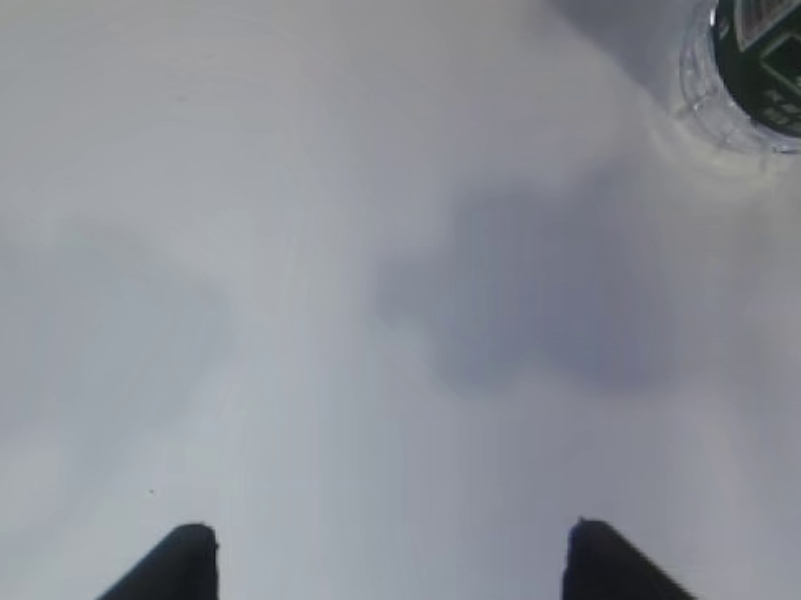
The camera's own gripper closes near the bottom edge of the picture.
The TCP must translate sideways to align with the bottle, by 10 cm right.
